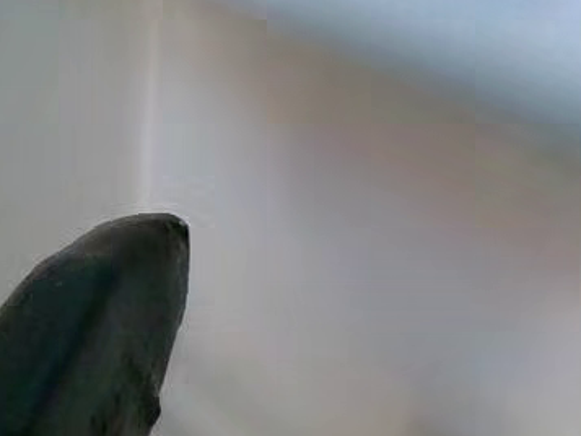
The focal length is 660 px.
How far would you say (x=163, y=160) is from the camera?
9.69 inches

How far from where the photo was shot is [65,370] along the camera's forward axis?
65 millimetres

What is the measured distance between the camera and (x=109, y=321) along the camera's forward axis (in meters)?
0.07

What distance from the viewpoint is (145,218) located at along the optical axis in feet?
0.32

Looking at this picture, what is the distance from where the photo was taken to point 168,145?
0.793ft

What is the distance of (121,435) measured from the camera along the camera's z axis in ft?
0.25

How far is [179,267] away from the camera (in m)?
0.10

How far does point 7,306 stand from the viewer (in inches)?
2.99
